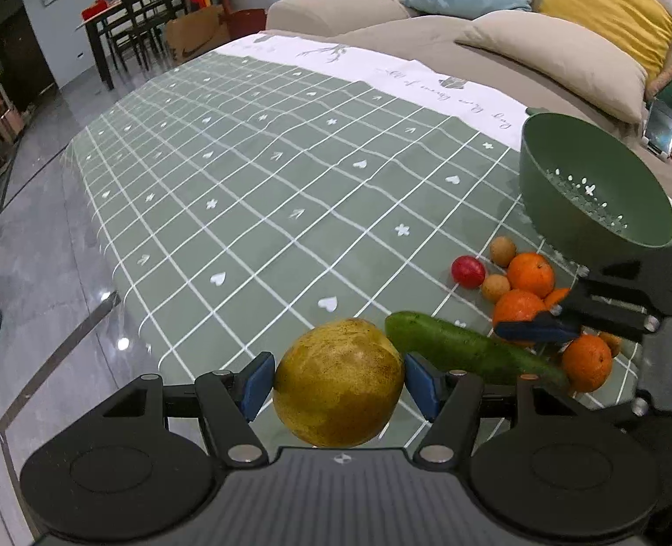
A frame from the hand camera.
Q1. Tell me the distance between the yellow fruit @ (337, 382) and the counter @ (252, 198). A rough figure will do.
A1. 266 millimeters

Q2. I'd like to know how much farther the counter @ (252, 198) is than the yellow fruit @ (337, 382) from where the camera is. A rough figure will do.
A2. 217 millimeters

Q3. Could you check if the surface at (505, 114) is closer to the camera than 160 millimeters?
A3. Nope

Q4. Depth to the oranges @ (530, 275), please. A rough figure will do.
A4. 225 millimeters

